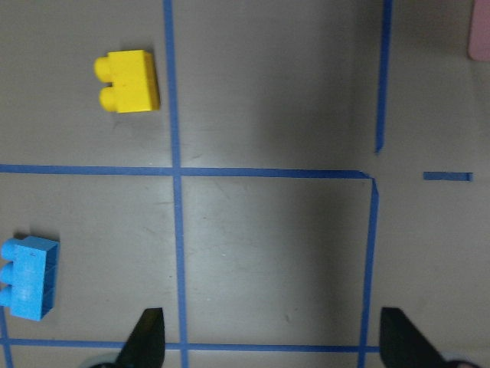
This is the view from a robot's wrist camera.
What's the approach distance from the fingertips to the yellow block located at 129,80, in inches?
9 inches
In the wrist camera image, what side-to-side and up-down translation aligns the tool tip with the yellow block located at 129,80, in inches?
5 inches left / 6 inches up
